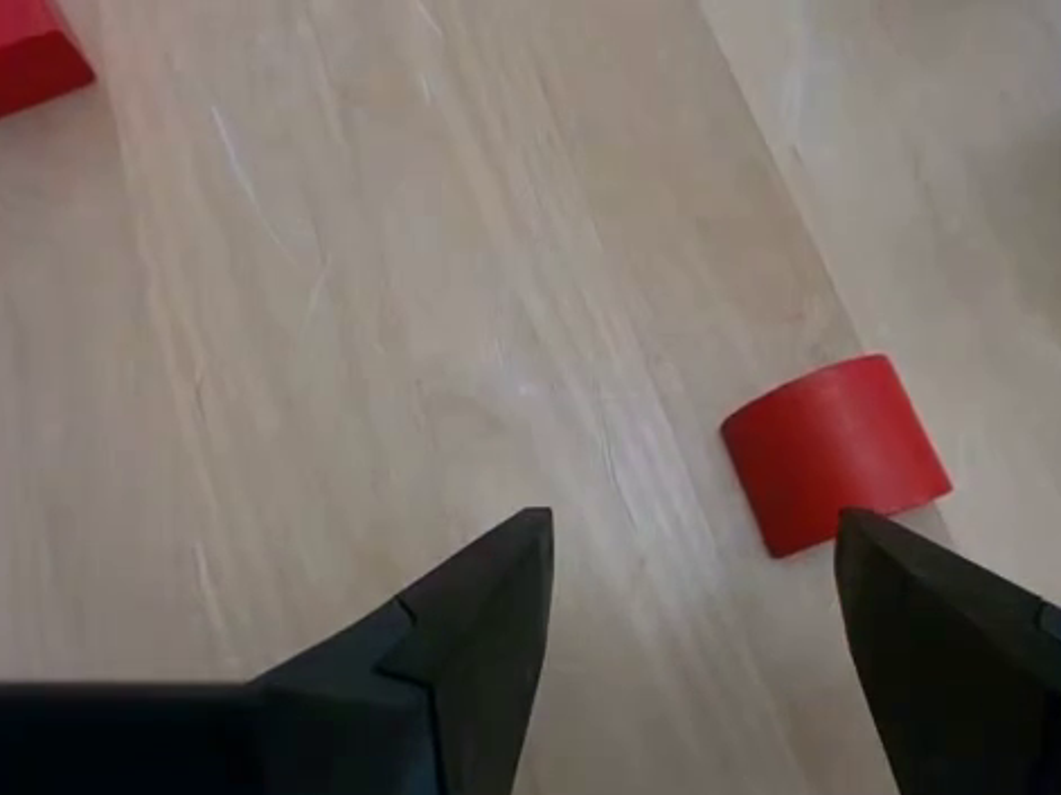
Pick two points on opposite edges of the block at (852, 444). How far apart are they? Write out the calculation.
Actual span ≈ 3.5 cm
Endpoints: (744, 489), (917, 418)
Span in pixels = sqrt((917 - 744)^2 + (489 - 418)^2) = 187 px
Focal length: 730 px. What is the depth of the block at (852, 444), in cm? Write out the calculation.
Distance from the camera = focal length * actual span / span in pixels = 730 * 3.5 / 187 = 13.7 cm
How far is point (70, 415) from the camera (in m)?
0.137
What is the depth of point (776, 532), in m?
0.140
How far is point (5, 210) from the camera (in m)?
0.148
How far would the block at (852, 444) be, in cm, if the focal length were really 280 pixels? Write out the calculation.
Distance from the camera = focal length * actual span / span in pixels = 280 * 3.5 / 187 = 5.2 cm
